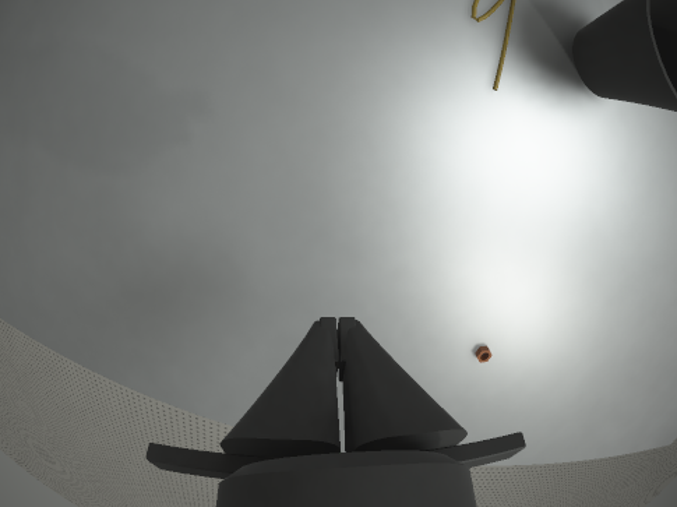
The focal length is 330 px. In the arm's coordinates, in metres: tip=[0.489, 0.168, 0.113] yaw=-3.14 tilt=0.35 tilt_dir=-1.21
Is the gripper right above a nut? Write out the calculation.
Nut: at (483, 351)
Going straight down, the gripper lands at: (345, 237)
Error right in the picture ~ 0.124 m
Error up in the picture ~ -0.091 m
Picture right, in the arm's axes = (cos(yaw), sin(yaw)) = (cos(-3.14), sin(-3.14)) = (-1.000, -0.002)
Picture up, in the arm's axes = (-sin(yaw), cos(yaw)) = (0.002, -1.000)
Move = error right * picture right + error up * picture up = 0.124 * (-1.000, -0.002) + (-0.091) * (0.002, -1.000) = (-0.124, 0.091) m
New position = tip + move = (0.489, 0.168) + (-0.124, 0.091) = (0.365, 0.259) m
Length of the move = sqrt((-0.124)**2 + 0.091**2) = 0.154 m
Lined up (within 0.02 m)? 0.154 >= 0.02, so no
